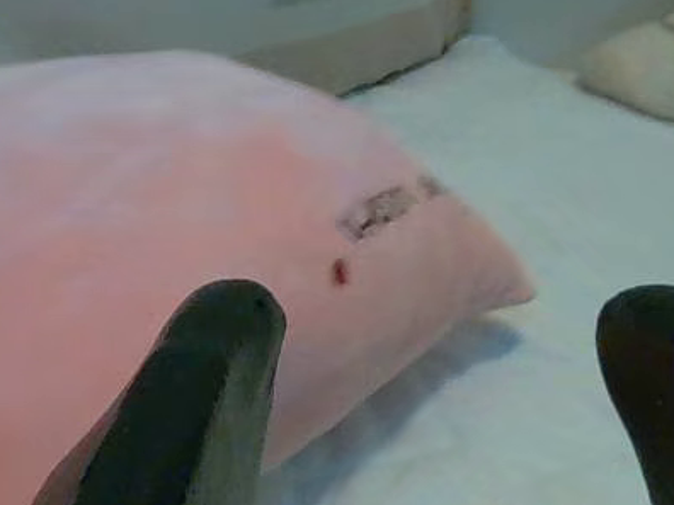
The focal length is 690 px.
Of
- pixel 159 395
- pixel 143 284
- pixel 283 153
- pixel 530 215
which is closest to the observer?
pixel 159 395

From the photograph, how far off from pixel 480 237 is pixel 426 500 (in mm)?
124

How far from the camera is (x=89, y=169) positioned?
0.249 meters

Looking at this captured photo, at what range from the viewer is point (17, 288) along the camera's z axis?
21.0cm

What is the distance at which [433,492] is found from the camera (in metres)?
0.290

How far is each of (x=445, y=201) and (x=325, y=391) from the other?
11.6cm

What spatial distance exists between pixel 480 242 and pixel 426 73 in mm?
625

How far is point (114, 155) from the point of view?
0.847 feet

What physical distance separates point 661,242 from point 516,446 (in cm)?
30.3

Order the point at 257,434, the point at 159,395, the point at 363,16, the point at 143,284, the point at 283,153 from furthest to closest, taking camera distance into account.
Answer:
the point at 363,16, the point at 283,153, the point at 143,284, the point at 257,434, the point at 159,395

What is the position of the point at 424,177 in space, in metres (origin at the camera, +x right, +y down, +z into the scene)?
(0.041, -0.035, 0.322)

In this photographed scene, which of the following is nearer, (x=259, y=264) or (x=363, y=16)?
(x=259, y=264)

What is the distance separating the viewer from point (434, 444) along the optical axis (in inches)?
12.39

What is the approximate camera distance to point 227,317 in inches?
3.51

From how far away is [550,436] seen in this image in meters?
0.327

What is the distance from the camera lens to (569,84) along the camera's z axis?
38.24 inches

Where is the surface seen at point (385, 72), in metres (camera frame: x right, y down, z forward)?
(0.058, -0.218, 0.840)

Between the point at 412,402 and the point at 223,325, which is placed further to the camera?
the point at 412,402

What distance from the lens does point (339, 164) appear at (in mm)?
292

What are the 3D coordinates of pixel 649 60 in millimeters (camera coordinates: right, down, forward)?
(407, -251, 877)

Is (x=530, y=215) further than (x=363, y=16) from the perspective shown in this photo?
No

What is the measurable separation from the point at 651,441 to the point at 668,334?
0.016m
